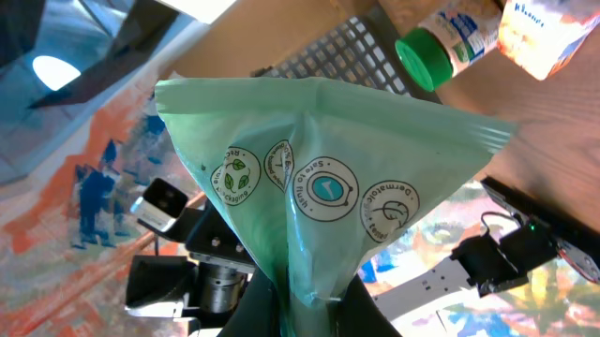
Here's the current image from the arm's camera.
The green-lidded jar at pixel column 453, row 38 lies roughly 28.9 cm from the fingertips.
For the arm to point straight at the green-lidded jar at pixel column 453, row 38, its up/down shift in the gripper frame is 6.3 cm up.
